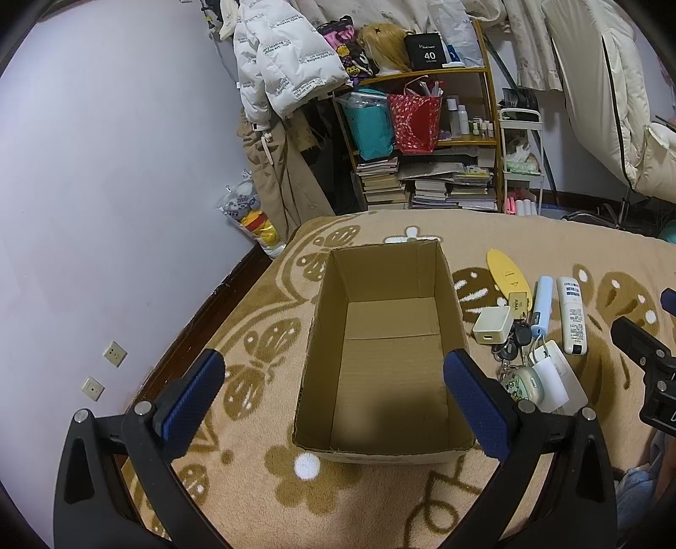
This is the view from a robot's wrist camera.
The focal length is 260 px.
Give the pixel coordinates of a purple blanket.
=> not in view
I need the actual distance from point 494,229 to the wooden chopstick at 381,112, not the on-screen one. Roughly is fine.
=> not in view
